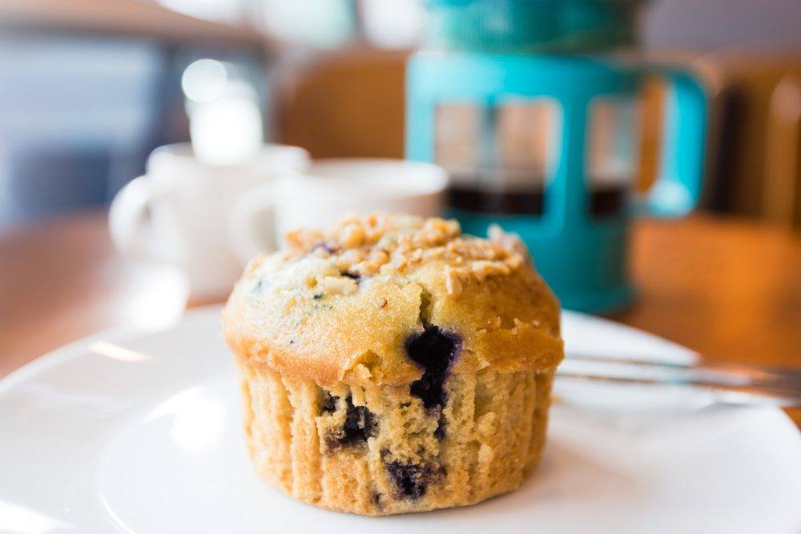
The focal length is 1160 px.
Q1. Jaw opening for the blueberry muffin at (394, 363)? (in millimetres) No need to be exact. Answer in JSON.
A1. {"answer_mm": 82}

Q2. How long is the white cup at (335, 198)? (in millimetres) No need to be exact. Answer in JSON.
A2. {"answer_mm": 89}

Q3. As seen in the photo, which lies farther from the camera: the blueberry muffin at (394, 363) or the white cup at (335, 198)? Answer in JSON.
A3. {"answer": "white cup"}

